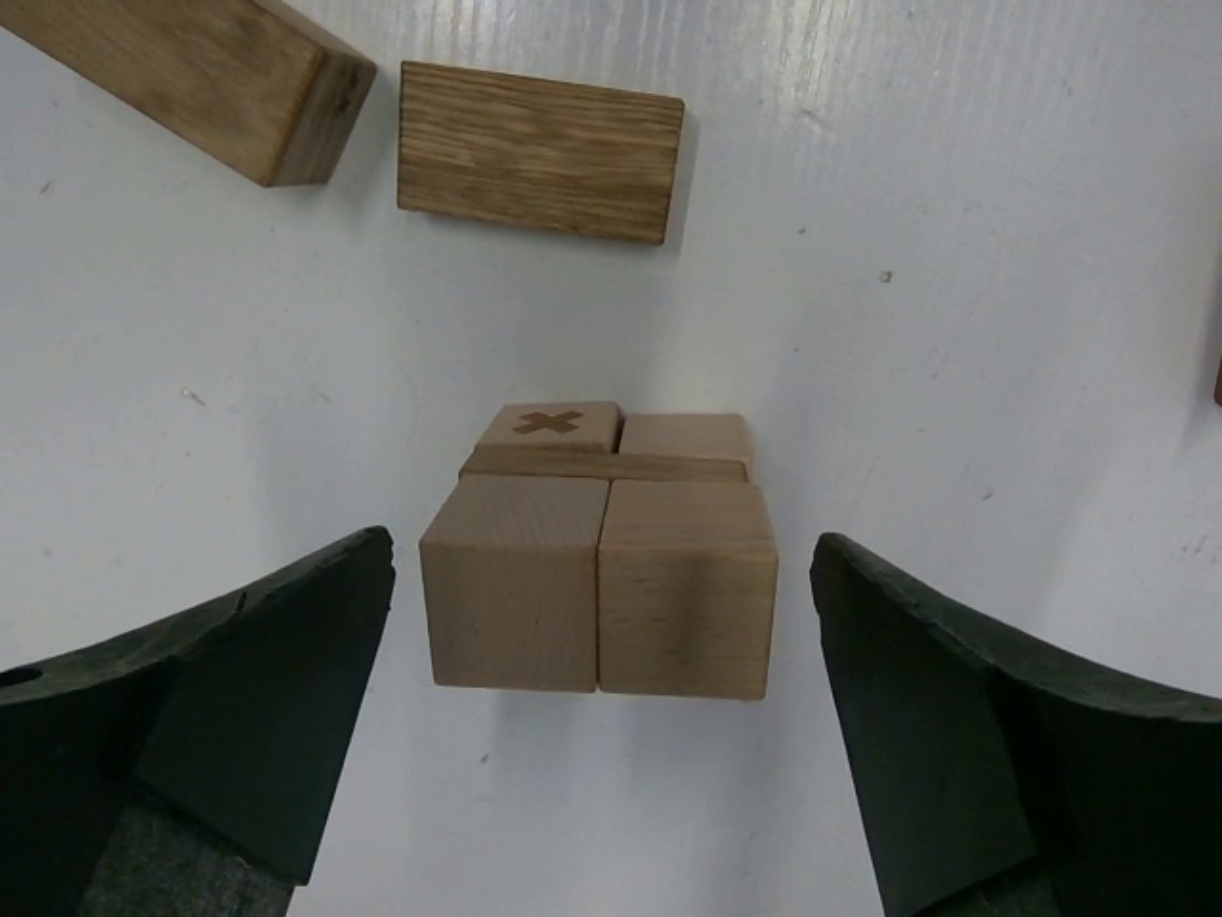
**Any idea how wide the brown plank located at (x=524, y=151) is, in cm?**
2.9 cm.

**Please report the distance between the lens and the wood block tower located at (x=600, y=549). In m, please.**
0.123 m.

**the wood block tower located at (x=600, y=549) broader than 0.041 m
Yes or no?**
Yes.

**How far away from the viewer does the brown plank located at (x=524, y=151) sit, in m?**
0.157 m.

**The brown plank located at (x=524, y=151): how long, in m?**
0.058 m.

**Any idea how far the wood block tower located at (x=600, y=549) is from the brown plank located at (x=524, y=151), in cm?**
8.8 cm.

